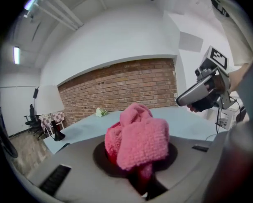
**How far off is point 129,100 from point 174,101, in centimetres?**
That's roughly 63.1cm.

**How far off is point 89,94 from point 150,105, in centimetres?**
That's roughly 95.0cm.

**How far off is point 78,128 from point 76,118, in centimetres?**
That's roughly 92.6cm.

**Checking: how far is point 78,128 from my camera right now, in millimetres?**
It's about 446mm away.

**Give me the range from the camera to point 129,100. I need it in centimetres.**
83.3cm or so.

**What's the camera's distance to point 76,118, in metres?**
About 1.102m.

